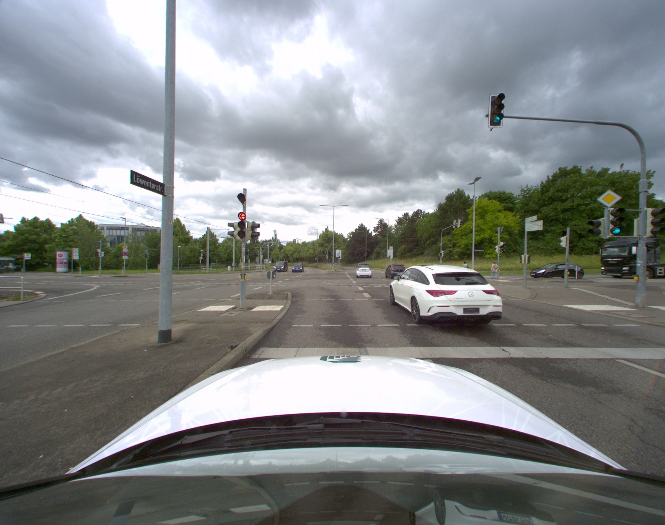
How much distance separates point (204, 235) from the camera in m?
69.8

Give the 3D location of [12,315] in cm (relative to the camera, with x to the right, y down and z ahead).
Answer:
(-1004, 166, 769)

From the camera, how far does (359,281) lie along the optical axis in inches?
804

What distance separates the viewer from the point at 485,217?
4807cm

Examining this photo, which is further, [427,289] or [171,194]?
[427,289]

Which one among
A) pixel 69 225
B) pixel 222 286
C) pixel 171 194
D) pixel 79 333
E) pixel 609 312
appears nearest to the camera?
pixel 171 194

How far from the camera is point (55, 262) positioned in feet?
169

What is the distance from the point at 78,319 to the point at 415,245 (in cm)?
7111

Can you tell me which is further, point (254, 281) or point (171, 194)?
point (254, 281)

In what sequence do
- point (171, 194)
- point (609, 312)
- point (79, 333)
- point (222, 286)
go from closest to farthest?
1. point (171, 194)
2. point (79, 333)
3. point (609, 312)
4. point (222, 286)

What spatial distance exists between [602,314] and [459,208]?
49.0 metres

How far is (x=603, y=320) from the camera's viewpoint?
630cm

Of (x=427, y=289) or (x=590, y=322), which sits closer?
(x=427, y=289)

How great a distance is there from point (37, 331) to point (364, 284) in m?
14.6

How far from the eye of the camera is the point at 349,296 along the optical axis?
10869mm

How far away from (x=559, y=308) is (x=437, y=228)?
4861cm

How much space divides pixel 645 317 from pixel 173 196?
449 inches

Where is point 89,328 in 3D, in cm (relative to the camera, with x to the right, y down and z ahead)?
(-593, 159, 596)

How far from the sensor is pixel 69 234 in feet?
168

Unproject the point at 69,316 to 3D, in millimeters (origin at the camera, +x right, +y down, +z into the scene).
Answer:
(-7958, 1622, 7387)

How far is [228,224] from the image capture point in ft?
26.7

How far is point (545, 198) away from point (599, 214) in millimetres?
8396

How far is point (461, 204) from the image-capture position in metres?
50.9
